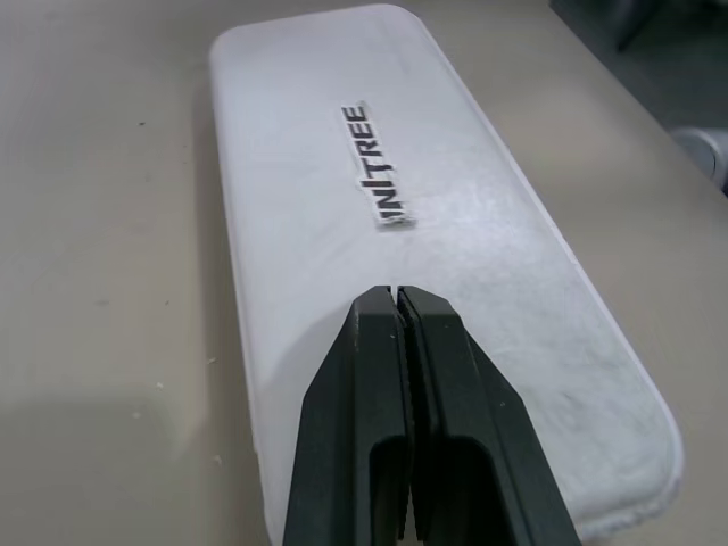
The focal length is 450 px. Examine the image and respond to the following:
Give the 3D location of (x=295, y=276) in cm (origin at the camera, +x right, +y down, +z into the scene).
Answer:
(-1.6, 0.1, 10.5)

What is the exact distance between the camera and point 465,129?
0.130 meters

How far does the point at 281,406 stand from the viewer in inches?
3.50

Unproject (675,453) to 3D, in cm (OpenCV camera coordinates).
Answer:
(5.8, 3.4, 8.3)

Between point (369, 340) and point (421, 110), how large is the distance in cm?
8.8

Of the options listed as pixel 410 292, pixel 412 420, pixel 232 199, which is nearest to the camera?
pixel 412 420

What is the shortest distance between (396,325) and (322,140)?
2.85 inches

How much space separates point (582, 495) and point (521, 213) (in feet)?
0.216

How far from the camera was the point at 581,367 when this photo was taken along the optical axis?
0.092 meters

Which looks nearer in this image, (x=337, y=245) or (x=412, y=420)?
(x=412, y=420)

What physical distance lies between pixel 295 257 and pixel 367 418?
0.185 ft

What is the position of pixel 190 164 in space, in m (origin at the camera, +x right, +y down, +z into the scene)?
(-0.062, -0.040, 0.160)

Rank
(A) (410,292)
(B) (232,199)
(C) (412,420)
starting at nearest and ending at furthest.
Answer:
(C) (412,420), (A) (410,292), (B) (232,199)

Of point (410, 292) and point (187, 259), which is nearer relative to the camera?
point (410, 292)

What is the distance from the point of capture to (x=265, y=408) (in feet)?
0.293

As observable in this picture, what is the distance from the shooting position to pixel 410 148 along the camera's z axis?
0.408 feet

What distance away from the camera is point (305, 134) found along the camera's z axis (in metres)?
0.129

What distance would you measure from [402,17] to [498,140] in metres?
0.068

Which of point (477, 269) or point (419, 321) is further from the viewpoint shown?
point (477, 269)

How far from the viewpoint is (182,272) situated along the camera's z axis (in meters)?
0.137

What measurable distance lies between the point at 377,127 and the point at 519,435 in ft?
0.311

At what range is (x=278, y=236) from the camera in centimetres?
11.1

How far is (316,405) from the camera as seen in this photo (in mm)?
63
